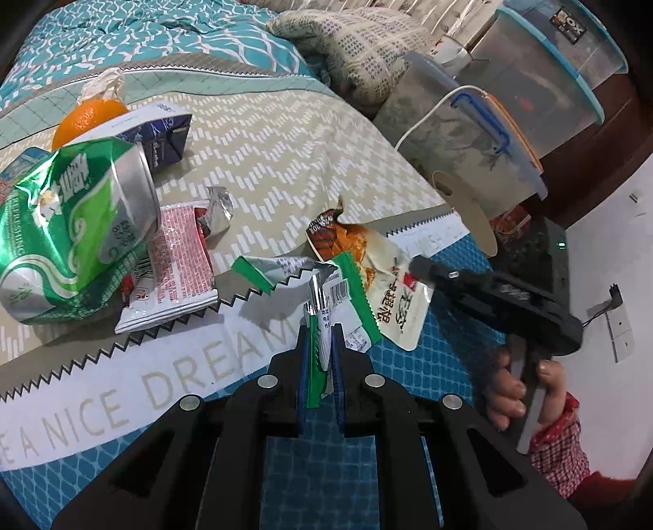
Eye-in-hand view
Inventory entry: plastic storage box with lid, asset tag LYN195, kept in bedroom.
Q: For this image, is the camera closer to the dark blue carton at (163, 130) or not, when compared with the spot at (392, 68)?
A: yes
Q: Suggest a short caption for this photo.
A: Gripper picking up litter on a bed
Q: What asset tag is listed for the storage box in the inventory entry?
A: The asset tag listed is LYN195.
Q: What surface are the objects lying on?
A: A bed with patterned bedding
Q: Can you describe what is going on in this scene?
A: A black gripper reaches toward a green and silver wrapper on a bed with patterned covers. A crumpled can, other empty packets, a small carton and an orange fruit lie nearby, with plastic storage boxes behind. On the right, a hand in a red checked sleeve holds another black device.
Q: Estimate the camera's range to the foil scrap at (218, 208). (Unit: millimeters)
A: 170
